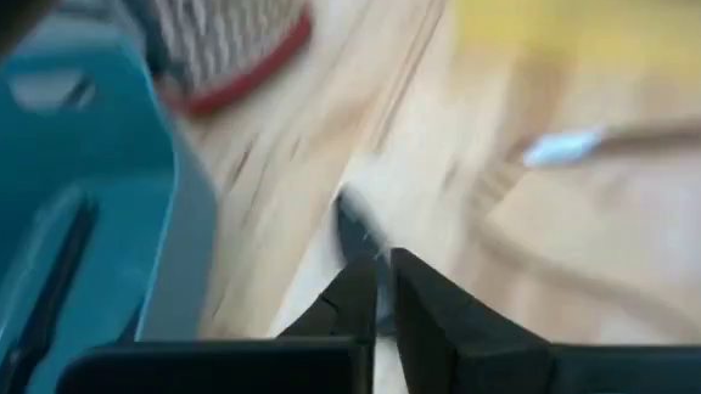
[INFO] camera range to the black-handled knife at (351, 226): 25.4 centimeters
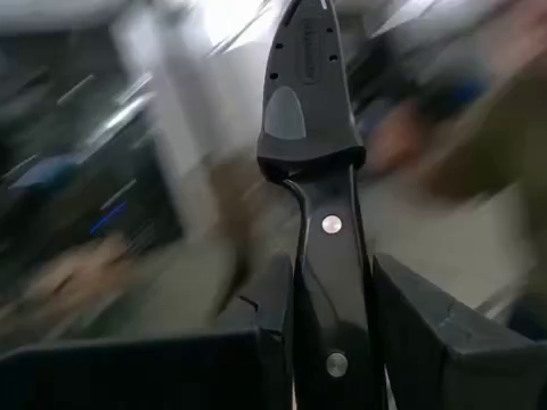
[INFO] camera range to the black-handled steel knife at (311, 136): 11.5 centimeters
